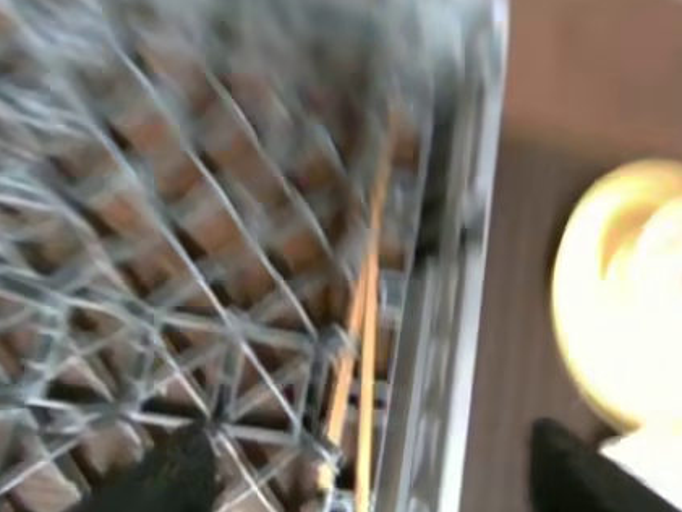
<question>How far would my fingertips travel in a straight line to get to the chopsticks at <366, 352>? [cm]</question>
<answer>22.1 cm</answer>
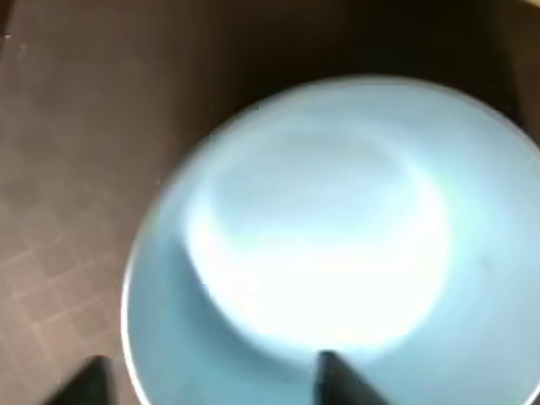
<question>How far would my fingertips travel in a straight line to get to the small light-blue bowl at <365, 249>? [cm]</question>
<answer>9.4 cm</answer>
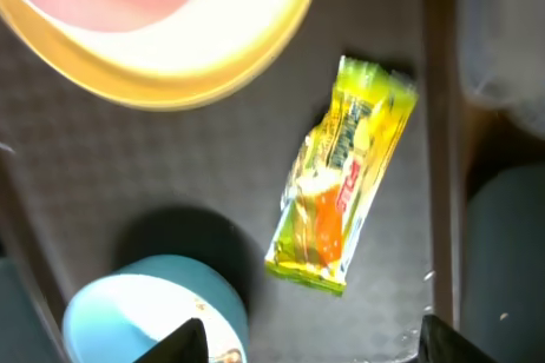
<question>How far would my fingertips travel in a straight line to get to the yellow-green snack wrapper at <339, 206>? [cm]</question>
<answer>13.5 cm</answer>
